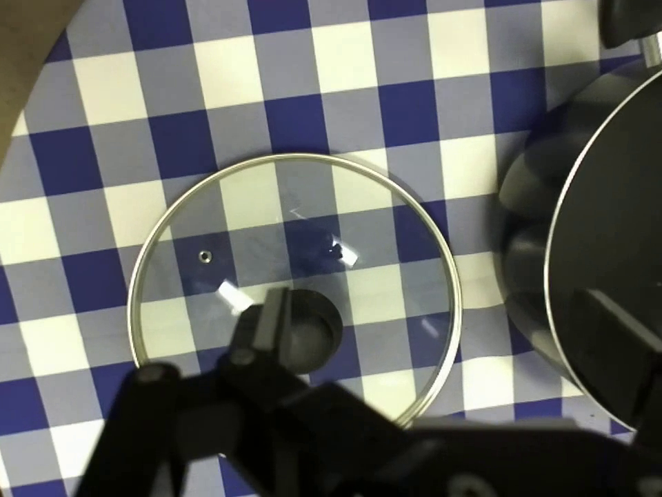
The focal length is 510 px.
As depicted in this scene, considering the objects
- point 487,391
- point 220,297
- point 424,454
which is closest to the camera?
point 424,454

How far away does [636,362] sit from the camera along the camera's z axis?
127mm

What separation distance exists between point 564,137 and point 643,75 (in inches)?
1.91

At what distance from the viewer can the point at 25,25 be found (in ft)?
3.293

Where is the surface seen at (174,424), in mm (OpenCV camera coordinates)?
(-29, 33, 94)

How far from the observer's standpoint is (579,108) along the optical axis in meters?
0.306

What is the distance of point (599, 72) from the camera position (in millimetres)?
362

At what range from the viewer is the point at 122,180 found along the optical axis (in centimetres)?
35.4

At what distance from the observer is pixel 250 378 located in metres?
0.108

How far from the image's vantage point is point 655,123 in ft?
1.198

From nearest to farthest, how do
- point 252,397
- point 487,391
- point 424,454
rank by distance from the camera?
point 424,454, point 252,397, point 487,391

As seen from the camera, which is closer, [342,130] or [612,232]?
[342,130]

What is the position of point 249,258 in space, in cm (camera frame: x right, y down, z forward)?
(-5.9, 0.7, 37.1)

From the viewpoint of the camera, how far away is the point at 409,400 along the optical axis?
40.2 centimetres

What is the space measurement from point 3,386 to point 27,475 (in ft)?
0.249

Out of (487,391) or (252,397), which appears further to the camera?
(487,391)

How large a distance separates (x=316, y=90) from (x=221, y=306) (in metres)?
0.170

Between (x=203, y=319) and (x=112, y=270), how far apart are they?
73 mm

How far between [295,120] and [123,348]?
0.691 ft

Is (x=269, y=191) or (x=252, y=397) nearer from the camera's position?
(x=252, y=397)

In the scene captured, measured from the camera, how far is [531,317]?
315mm

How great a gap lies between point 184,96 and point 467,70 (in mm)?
198

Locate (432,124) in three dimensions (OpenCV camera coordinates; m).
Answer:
(0.073, -0.089, 0.362)
